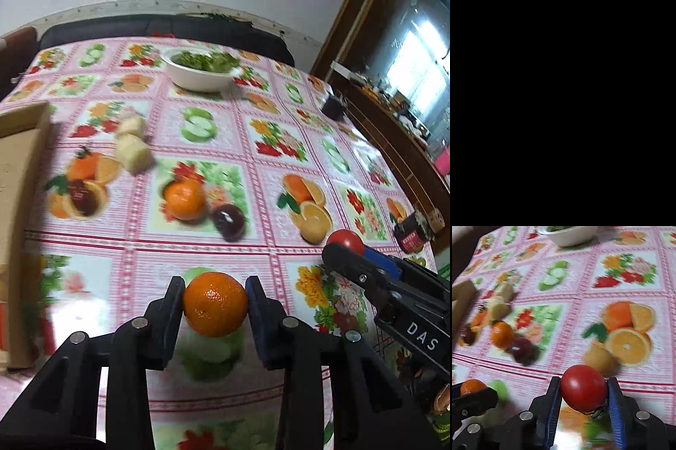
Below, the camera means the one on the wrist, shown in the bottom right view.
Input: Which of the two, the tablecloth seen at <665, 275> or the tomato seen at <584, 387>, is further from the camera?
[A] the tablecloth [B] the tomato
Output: [A]
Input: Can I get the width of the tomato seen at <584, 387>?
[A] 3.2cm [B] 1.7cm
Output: [A]
